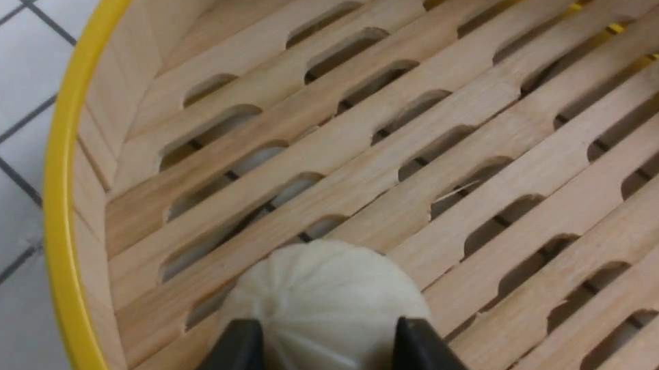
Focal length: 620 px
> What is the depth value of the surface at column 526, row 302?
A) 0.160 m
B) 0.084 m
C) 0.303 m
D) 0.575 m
A) 0.160 m
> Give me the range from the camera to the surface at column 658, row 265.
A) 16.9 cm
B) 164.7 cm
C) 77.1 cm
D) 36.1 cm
A) 16.9 cm
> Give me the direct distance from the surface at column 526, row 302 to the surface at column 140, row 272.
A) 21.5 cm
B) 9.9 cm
B) 9.9 cm
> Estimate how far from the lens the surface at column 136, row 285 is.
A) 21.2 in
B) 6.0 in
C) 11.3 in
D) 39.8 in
B) 6.0 in
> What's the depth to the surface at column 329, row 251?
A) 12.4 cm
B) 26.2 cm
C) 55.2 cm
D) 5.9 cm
A) 12.4 cm
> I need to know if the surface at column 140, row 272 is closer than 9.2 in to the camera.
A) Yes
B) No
A) Yes
